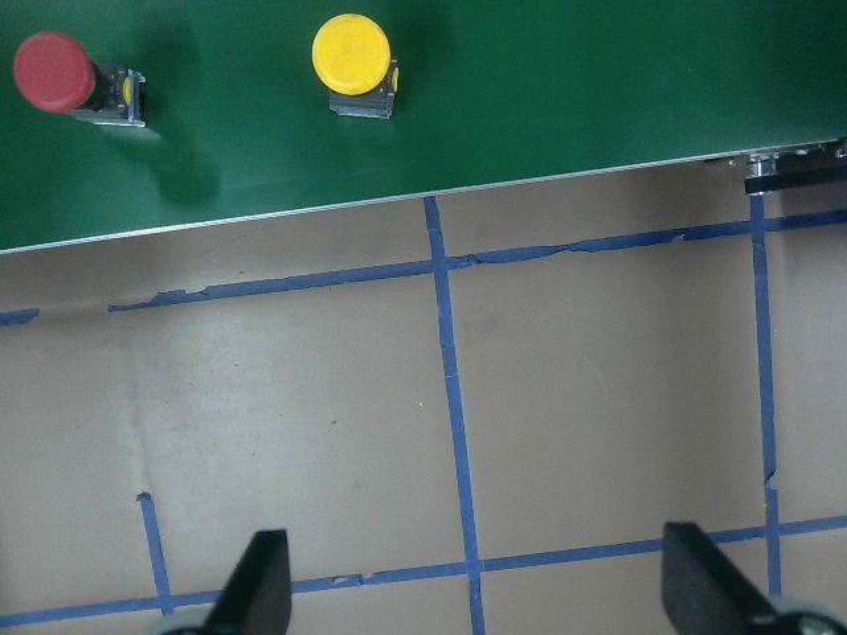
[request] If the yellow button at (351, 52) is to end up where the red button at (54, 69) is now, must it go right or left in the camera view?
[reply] left
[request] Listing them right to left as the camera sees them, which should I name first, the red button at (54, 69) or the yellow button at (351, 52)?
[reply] the yellow button
